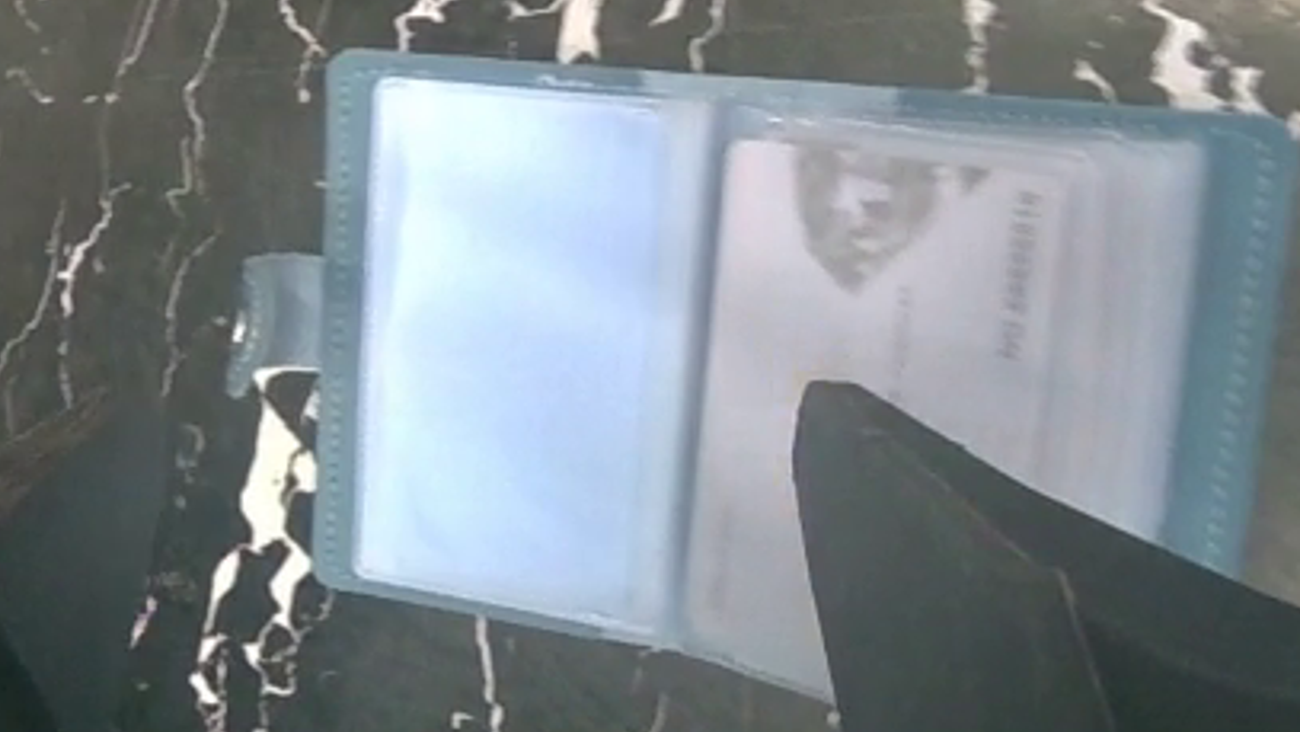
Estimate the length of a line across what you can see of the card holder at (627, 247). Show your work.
Actual size ≈ 15.8 cm
Opposite edges: (320, 353), (1256, 420)
Apparent size = √((1256 - 320)² + (420 - 353)²) = 938 px
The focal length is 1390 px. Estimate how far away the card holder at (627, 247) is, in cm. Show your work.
Depth = focal length × actual size / apparent size = 1390 × 15.8 / 938 = 23.4 cm
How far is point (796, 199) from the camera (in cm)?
22.2
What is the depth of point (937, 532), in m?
0.101
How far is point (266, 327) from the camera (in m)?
0.285
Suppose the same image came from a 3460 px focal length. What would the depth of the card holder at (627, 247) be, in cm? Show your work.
Depth = focal length × actual size / apparent size = 3460 × 15.8 / 938 = 58.3 cm
